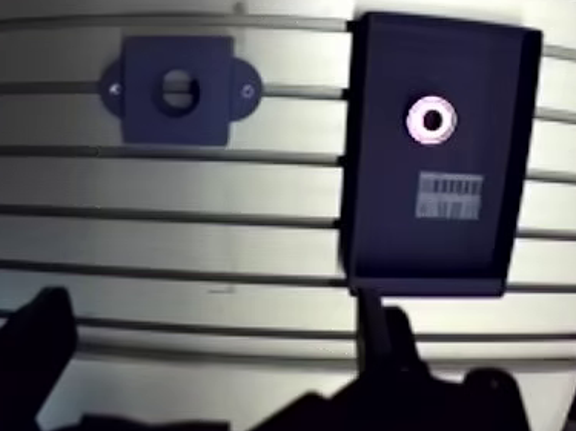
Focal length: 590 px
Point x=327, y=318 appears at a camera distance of 19 inches.
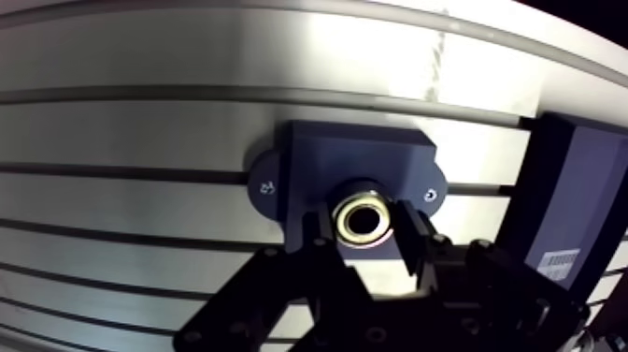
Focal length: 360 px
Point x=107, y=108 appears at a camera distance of 7 inches.
